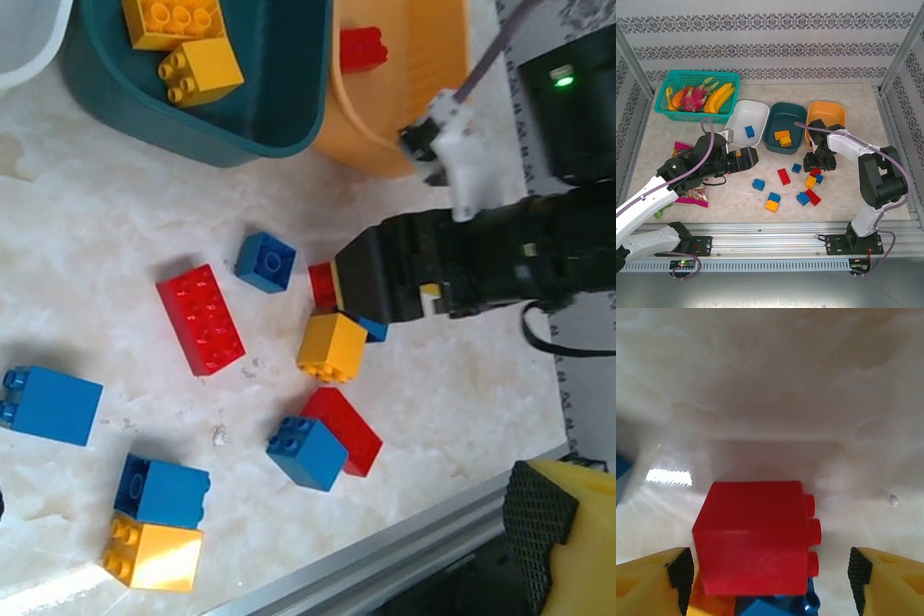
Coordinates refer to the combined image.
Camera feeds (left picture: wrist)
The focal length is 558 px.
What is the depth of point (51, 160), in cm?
32.0
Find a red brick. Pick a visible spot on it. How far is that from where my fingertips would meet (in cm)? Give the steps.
Where the fingertips would meet: pixel (252, 484), depth ≈ 9.4 cm
Red brick: pixel (363, 48), depth ≈ 46.7 cm
Forward = object depth − fingertip depth = 46.7 − 9.4 = 37.3 cm
Right of the fingertips ≈ 9.7 cm
Down from the fingertips ≈ -23.1 cm
Straight-line distance = √(forward² + right² + down²) = √(37.3² + 9.7² + (-23.1)²) = 44.9 cm
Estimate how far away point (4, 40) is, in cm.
30.8
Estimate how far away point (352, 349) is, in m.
0.398
